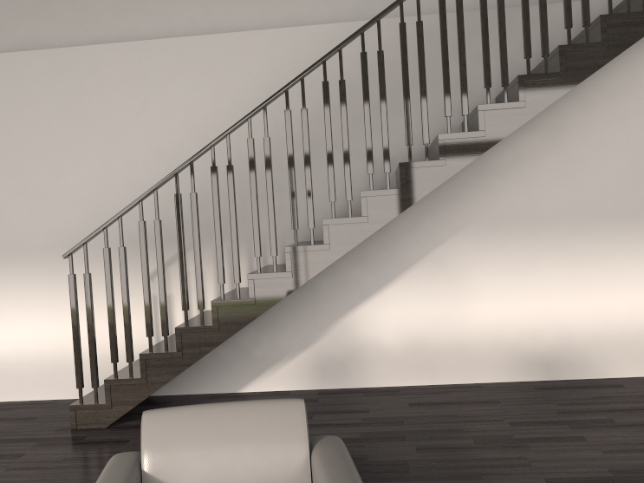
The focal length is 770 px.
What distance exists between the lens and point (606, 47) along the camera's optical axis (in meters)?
5.17

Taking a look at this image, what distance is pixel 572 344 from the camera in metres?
6.23

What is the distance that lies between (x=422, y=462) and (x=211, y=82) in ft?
11.8

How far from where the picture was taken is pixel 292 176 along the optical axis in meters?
5.36

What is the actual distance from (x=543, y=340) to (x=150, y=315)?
312cm

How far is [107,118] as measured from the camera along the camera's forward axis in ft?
21.2

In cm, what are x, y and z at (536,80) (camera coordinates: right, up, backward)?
(144, 108, -522)

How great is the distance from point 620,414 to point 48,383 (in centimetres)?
456

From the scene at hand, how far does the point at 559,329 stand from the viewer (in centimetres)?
624

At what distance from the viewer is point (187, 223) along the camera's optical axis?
253 inches

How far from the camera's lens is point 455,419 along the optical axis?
525cm

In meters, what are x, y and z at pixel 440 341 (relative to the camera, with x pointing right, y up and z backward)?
(0.97, -0.82, -6.31)

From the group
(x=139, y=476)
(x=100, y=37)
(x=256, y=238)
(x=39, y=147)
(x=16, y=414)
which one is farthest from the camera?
(x=100, y=37)

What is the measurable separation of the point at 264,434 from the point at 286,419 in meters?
0.10

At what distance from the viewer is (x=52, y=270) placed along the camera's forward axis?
6527mm

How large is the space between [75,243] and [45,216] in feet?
1.16

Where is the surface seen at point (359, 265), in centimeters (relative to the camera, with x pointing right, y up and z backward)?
(31, -20, -634)

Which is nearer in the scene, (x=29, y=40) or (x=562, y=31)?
(x=562, y=31)

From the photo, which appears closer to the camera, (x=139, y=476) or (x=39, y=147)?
(x=139, y=476)

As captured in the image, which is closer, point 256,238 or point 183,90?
point 256,238

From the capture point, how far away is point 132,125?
6435 mm

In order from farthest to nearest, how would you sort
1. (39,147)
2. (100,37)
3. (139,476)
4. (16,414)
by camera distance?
(100,37) > (39,147) > (16,414) > (139,476)

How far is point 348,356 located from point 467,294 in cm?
110
